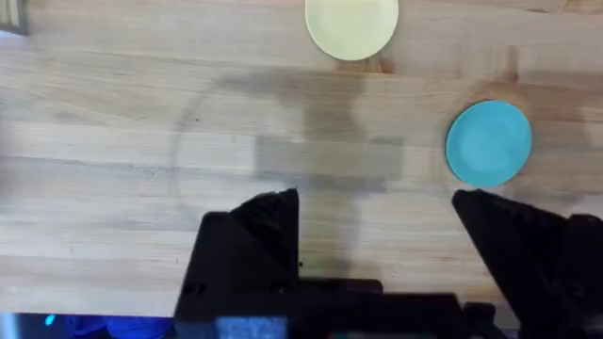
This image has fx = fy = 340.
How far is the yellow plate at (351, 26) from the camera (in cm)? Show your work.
Physical size ~ 10.5 cm
Edges: (309, 30), (394, 30)
Size in the image = 394 - 309 = 85 px
Depth = focal length * physical size / size in the image = 340 * 10.5 / 85 = 42.0 cm
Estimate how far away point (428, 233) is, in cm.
48.6
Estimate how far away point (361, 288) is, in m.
0.487
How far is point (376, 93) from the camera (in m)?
0.447
